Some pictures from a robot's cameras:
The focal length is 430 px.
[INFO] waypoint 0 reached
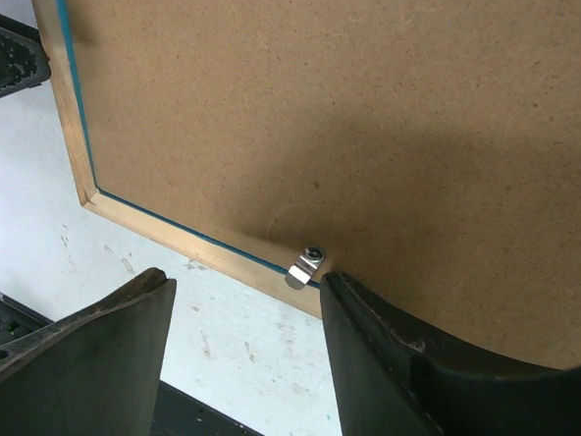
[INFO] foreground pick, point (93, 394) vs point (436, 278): Point (93, 394).
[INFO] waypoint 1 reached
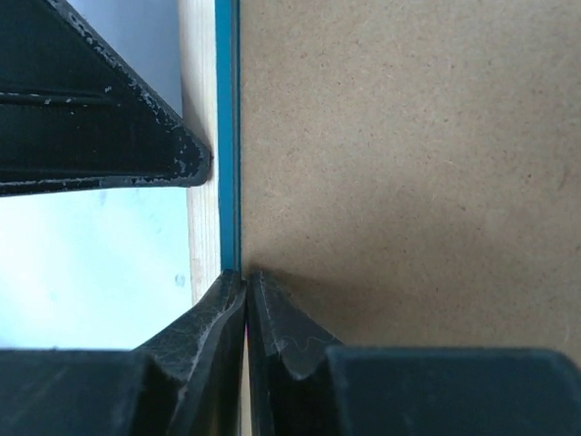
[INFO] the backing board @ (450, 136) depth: 0.105 m.
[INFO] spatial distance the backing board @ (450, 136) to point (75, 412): 0.098 m.
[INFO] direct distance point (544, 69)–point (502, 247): 0.040 m.
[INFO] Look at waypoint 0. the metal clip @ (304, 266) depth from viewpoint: 0.152 m.
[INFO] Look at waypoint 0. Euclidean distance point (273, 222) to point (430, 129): 0.064 m.
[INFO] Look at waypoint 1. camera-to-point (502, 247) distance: 0.106 m.
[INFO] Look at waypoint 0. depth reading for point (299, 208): 0.149 m.
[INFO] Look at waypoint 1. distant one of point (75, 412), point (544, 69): Point (544, 69).
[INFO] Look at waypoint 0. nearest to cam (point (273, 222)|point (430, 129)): Point (430, 129).
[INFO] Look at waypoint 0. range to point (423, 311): 0.146 m.
